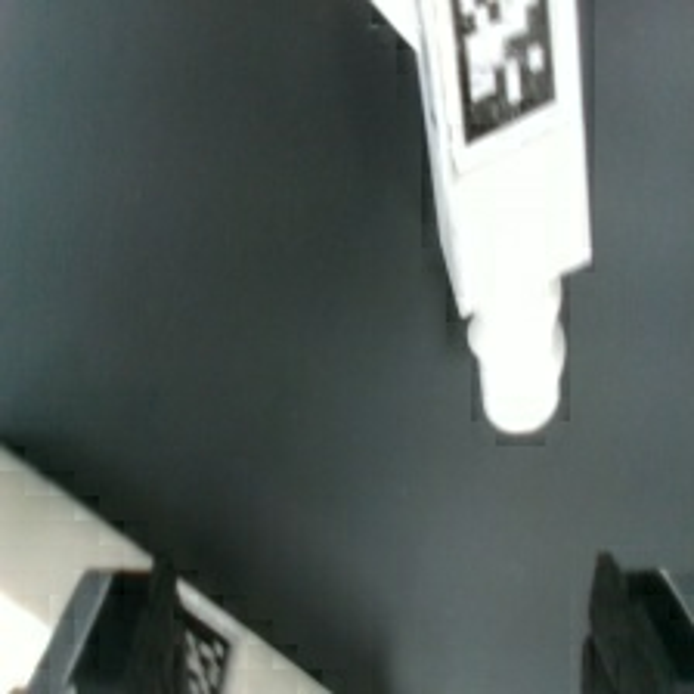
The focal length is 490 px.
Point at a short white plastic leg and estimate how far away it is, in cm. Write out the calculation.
Location: (515, 339)
Endpoints: (480, 361), (561, 353)
Size in pixels = sqrt((561 - 480)^2 + (361 - 353)^2) = 81 px
Actual size: about 2.1 cm
Distance from the camera = focal length * actual size / size in pixels = 490 * 2.1 / 81 = 12.7 cm
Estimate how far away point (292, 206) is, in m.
0.143
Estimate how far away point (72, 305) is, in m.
0.150
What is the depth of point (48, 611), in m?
0.147
